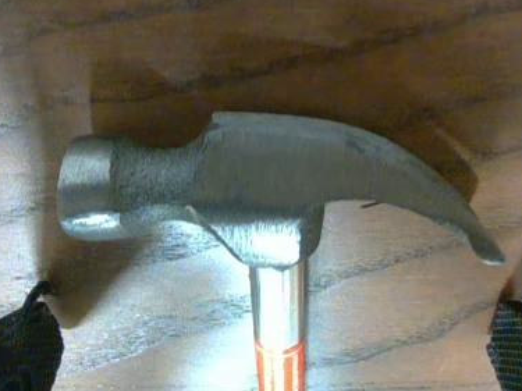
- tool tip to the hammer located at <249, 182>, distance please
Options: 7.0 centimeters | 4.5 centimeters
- 4.5 centimeters
